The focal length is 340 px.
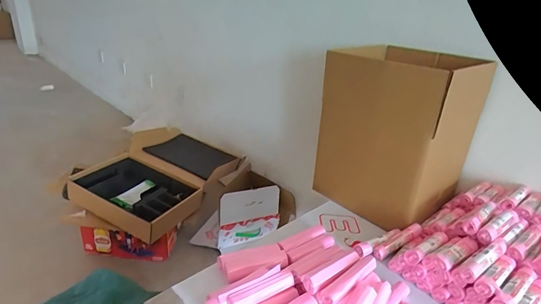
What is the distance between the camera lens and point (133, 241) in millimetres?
1254

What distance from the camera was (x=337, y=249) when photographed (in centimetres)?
68.8

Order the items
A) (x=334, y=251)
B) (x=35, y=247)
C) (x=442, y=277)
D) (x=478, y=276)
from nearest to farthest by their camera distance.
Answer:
(x=478, y=276)
(x=442, y=277)
(x=334, y=251)
(x=35, y=247)

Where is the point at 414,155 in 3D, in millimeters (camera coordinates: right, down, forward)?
(303, 6, 710)

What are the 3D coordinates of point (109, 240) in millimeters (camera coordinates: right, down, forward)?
(-608, 336, 1278)

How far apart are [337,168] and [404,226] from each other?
0.215 meters

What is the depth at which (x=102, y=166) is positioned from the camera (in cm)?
128.4

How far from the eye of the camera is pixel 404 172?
737 millimetres

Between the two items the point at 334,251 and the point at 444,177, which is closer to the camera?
the point at 334,251

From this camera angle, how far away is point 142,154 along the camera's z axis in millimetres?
1429

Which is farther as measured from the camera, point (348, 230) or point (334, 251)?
point (348, 230)

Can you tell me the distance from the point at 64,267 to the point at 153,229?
0.660 metres

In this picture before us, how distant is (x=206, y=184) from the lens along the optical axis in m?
1.269

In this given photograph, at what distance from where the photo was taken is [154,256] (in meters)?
1.284

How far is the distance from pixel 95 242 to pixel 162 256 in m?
0.259

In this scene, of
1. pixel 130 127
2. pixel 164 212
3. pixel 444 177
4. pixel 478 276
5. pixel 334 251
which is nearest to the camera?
pixel 478 276

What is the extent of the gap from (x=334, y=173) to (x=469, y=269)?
389 millimetres

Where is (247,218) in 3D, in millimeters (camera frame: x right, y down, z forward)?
(-92, 261, 1332)

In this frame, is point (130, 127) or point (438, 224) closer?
point (438, 224)

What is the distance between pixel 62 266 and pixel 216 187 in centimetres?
71.9

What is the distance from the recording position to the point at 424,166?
0.697 m

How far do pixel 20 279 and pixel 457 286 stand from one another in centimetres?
159.0

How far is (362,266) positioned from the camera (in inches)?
23.31
